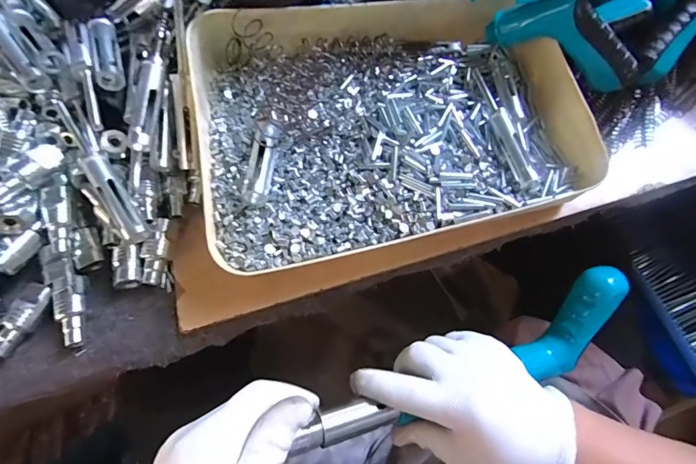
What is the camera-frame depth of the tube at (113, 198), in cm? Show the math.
Edges: (91, 153), (138, 243)
Physical size across the line of sight ~ 7.7 cm
Size in pixels = sqrt((138 - 91)**2 + (243 - 153)**2) = 102 px
Focal length ~ 390 px
Distance from the camera = focal length * physical size / size in pixels = 390 * 7.7 / 102 = 29.4 cm
